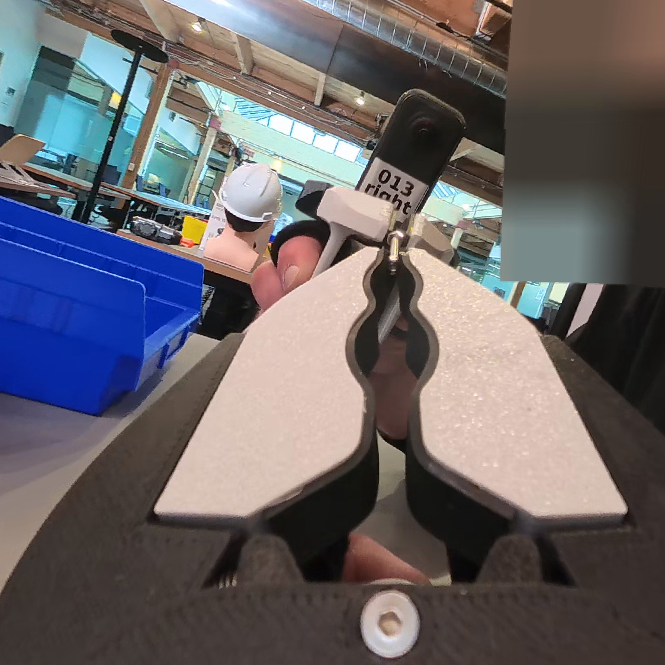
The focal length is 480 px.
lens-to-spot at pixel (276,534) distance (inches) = 2.7
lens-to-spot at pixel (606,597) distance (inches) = 2.1
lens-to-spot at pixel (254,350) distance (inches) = 3.7
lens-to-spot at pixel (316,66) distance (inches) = 159.1
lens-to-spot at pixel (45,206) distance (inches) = 141.9
